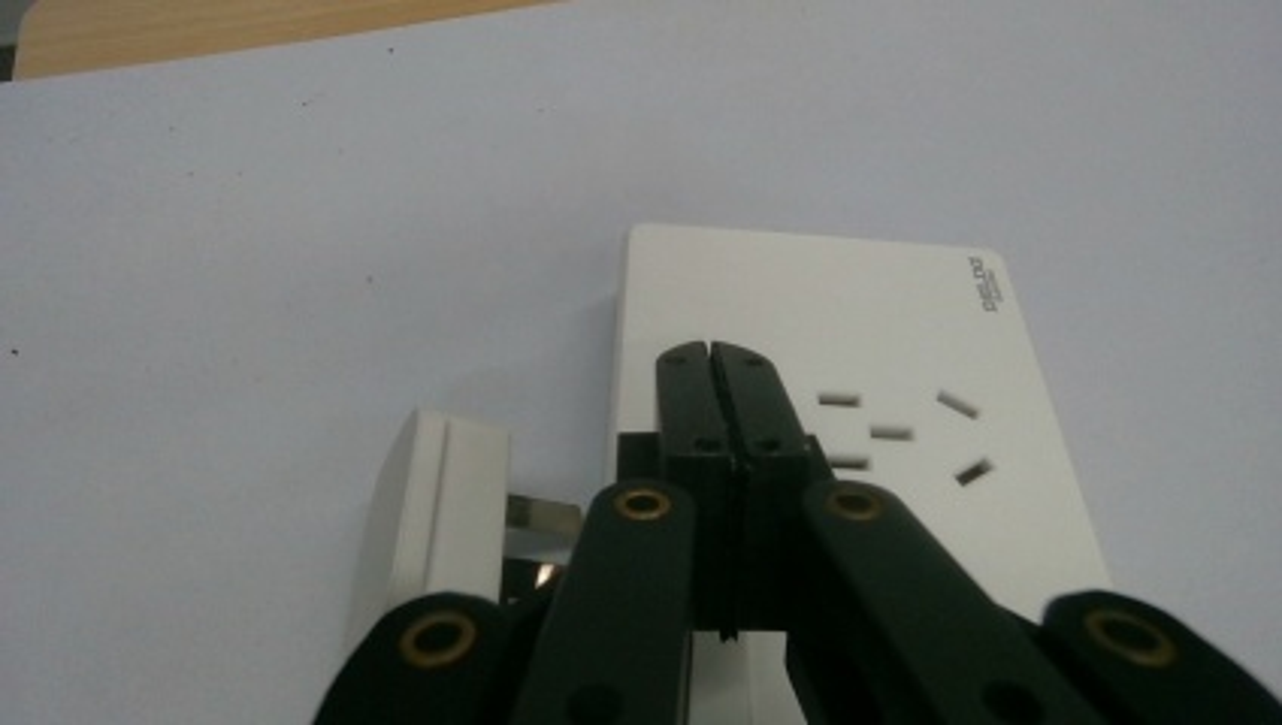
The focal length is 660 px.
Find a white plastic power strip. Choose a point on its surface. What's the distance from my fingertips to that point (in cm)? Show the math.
Where the fingertips would meet: pixel (697, 406), depth: about 11.4 cm
White plastic power strip: pixel (884, 321), depth: about 13.5 cm
Forward = object depth - fingertip depth = 13.5 - 11.4 = 2.1 cm
Right of the fingertips: about 4.0 cm
Down from the fingertips: about -1.6 cm
Distance = sqrt(forward^2 + right^2 + down^2) = sqrt(2.1^2 + 4.0^2 + (-1.6)^2) = 4.8 cm
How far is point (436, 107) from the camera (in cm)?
19.7
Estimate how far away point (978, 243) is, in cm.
18.3
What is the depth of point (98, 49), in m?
0.234
